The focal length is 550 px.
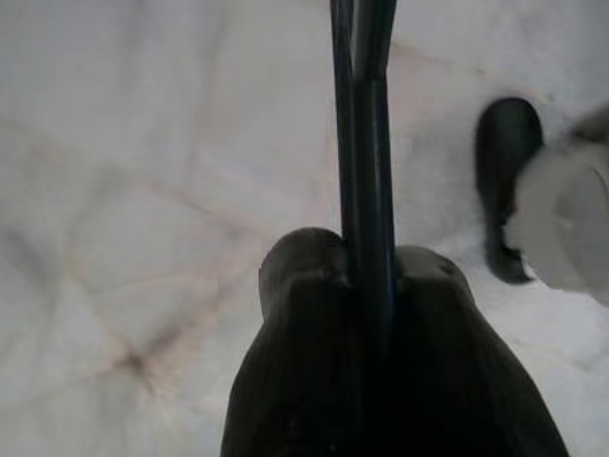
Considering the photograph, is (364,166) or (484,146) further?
(484,146)

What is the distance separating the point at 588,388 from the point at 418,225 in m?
0.26

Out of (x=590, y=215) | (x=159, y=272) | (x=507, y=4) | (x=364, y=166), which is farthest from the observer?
(x=159, y=272)

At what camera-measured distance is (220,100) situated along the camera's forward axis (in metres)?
0.61

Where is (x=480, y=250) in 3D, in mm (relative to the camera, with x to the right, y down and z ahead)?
(194, 24, 600)

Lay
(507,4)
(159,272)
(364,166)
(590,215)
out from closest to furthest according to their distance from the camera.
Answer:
(364,166)
(590,215)
(507,4)
(159,272)

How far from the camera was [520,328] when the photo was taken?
23.98 inches

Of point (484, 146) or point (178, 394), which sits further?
point (178, 394)

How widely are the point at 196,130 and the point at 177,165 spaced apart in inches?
1.85

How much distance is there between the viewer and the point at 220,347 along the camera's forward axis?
0.67m

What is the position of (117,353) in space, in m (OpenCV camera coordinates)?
(-0.233, 0.156, 0.689)

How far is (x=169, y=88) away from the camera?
619 mm

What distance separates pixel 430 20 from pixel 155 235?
0.40 meters

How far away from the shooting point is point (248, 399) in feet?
0.21

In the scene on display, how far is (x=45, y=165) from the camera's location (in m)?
0.67

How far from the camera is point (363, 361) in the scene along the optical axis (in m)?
0.07

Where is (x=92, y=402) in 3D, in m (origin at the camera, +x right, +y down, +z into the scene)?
(-0.271, 0.222, 0.709)

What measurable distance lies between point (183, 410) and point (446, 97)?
487mm

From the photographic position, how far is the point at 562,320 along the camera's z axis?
0.60 m

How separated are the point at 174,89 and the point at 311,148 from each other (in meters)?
0.17

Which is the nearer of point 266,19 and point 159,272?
point 266,19

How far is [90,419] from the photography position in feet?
2.34
